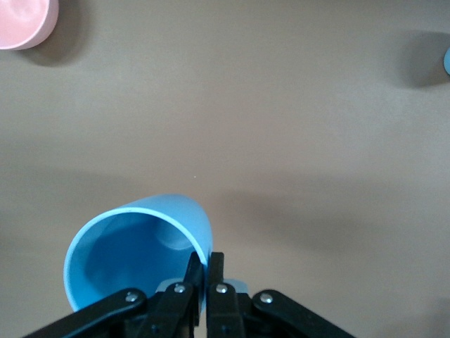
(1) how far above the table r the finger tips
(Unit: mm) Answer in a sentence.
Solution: The drop is 266 mm.
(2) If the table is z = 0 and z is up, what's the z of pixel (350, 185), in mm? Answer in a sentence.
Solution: It's 0 mm up.
